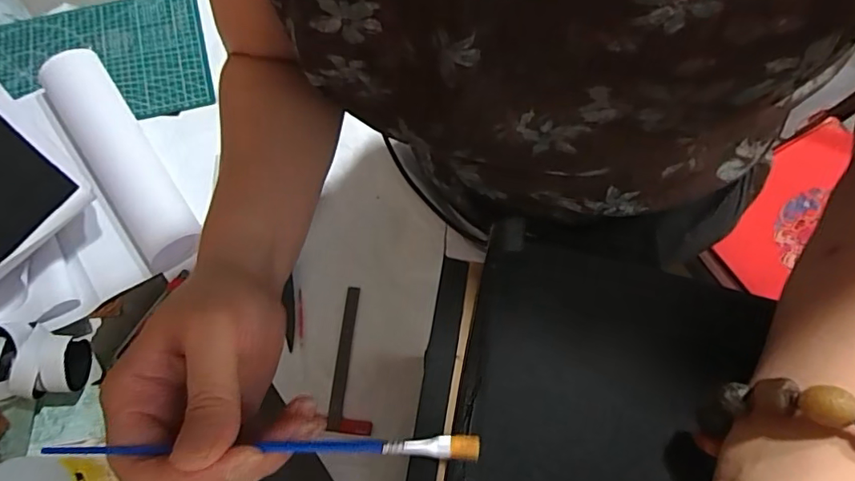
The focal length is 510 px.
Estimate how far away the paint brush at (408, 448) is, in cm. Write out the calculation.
Opposite edges: (42, 448), (481, 445)
Real size parallel to the image plane ≈ 17.4 cm
Size in pixels = √((481 - 42)² + (448 - 445)²) = 439 px
Distance from the camera = focal length × real size / size in pixels = 510 × 17.4 / 439 = 20.2 cm
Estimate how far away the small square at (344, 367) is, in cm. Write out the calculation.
Opposite edges: (350, 286), (349, 434)
Real size parallel to the image plane ≈ 17.0 cm
Size in pixels = √((350 - 349)² + (434 - 286)²) = 148 px
Distance from the camera = focal length × real size / size in pixels = 510 × 17.0 / 148 = 58.6 cm
